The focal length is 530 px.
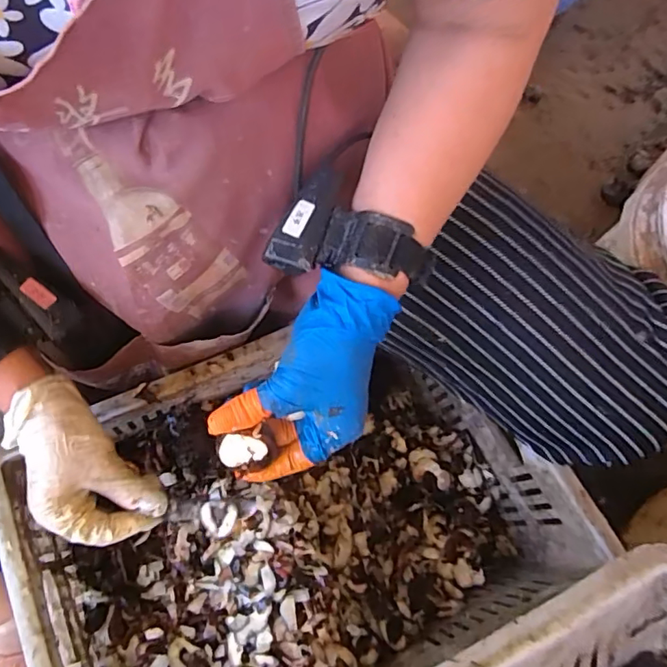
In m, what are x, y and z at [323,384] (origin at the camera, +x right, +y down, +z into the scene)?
(-0.010, 0.030, 0.321)

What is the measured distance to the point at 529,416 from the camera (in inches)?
18.57

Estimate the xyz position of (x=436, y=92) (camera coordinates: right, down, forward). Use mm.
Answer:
(53, -137, 312)

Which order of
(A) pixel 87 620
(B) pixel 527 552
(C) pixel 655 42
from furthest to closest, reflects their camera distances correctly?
(C) pixel 655 42, (B) pixel 527 552, (A) pixel 87 620

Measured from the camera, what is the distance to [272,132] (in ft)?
1.08

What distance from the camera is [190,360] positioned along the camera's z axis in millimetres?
466

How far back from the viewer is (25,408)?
12.50 inches

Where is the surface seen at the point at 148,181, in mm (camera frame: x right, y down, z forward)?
(-117, -94, 310)

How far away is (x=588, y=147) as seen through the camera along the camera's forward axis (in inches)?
41.39

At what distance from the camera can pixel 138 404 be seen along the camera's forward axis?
0.45 m

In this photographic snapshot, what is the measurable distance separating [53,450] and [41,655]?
17.7 centimetres

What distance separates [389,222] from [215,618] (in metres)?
0.36

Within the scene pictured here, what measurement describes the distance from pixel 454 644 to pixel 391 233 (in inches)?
13.61

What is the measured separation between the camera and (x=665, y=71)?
117.0cm

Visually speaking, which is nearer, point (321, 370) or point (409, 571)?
point (321, 370)

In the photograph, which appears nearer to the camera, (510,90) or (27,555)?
(510,90)

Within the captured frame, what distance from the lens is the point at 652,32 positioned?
1216 millimetres

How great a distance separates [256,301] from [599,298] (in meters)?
0.27

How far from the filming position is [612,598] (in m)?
0.36

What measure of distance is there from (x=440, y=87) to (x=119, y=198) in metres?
0.20

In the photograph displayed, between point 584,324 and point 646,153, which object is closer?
point 584,324

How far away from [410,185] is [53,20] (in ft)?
0.67

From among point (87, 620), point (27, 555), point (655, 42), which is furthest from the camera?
point (655, 42)
